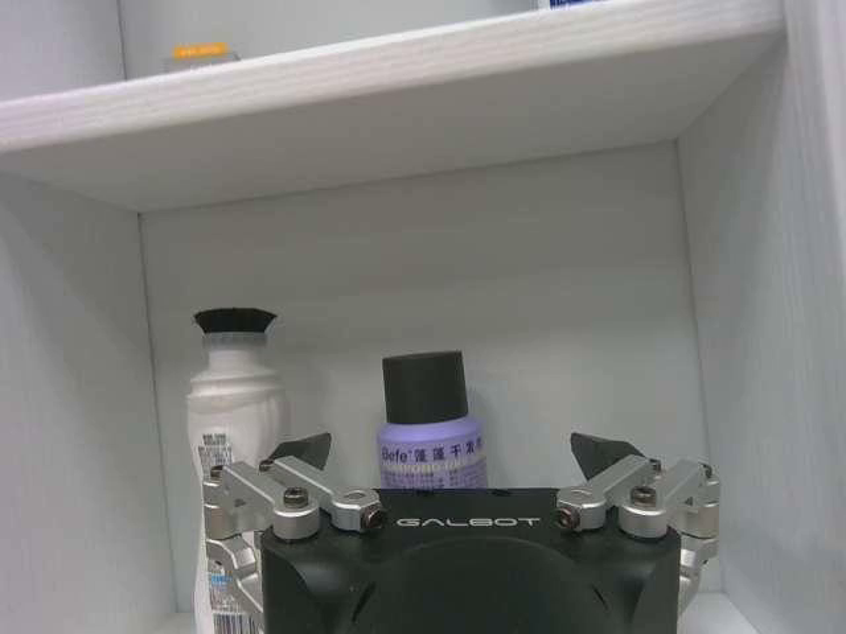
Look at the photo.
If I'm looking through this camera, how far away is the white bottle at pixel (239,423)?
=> 0.204 m
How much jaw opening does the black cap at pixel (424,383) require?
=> 0.032 m
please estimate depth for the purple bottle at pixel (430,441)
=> 0.199 m
